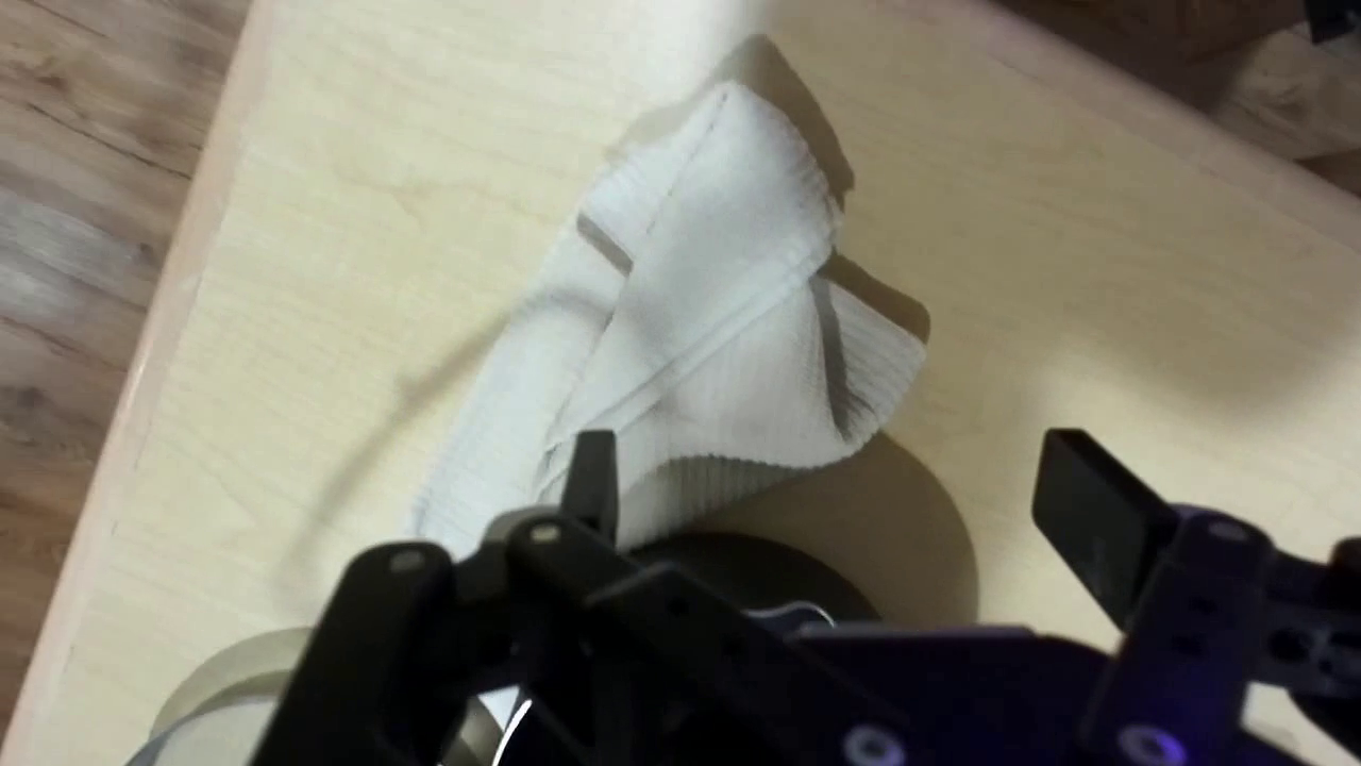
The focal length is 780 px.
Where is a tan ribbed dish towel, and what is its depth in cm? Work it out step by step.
Pixel: (683, 342)
Endpoints: (548, 255), (730, 501)
Apparent span = √((730 − 548)² + (501 − 255)²) = 306 px
Physical span ≈ 15.2 cm
Distance = focal length × physical span ÷ apparent span = 780 × 15.2 ÷ 306 = 38.7 cm
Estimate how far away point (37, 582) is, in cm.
127.5
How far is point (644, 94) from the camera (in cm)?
37.1
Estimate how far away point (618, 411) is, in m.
0.370
